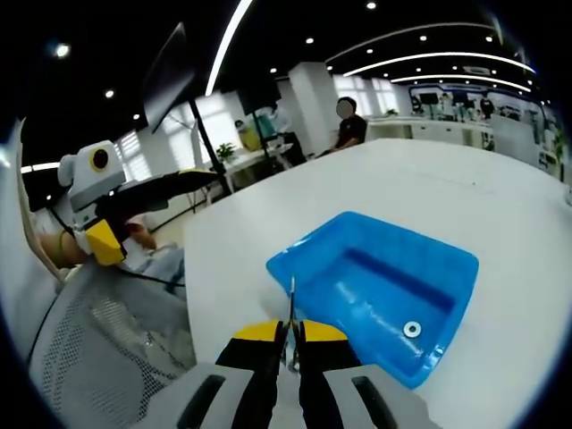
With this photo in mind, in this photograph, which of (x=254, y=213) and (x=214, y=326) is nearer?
(x=214, y=326)

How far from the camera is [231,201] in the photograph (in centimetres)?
62.2

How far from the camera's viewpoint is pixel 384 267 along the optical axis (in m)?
0.19

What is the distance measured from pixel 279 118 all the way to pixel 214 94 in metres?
2.78

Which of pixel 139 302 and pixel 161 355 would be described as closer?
pixel 161 355

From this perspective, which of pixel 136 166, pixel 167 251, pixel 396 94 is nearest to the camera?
pixel 167 251

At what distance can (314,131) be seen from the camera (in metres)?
3.78

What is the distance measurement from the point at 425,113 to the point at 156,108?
5905 millimetres

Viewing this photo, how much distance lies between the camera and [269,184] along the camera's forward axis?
2.157 ft

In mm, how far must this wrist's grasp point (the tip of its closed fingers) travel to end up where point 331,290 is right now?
78

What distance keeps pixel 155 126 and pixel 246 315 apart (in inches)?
42.27

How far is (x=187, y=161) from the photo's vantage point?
347.7 centimetres

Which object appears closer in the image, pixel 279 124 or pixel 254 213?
pixel 254 213

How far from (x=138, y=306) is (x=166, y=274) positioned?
565 mm

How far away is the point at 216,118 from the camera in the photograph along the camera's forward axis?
3454mm

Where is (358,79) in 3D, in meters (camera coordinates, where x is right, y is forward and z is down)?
(2.154, 4.100, -4.584)

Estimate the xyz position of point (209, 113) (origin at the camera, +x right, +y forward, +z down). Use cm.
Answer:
(-174.5, 335.4, -255.5)

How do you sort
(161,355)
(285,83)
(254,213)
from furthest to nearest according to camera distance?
(285,83) > (254,213) > (161,355)

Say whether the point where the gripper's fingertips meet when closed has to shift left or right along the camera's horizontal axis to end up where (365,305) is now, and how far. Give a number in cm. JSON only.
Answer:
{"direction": "right", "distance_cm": 7.0}

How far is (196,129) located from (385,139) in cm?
102.9

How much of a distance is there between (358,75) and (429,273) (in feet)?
21.31

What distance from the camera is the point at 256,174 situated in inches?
107.27

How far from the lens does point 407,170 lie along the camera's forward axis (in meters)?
0.43

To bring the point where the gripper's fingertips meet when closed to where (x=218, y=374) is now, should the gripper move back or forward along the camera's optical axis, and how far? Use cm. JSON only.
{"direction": "back", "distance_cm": 7.9}

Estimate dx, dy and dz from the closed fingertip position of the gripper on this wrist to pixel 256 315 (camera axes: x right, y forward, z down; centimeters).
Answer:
(-3.9, 6.9, 3.4)

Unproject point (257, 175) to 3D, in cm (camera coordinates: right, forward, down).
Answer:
(-45.6, 272.6, -80.1)

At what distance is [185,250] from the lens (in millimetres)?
398
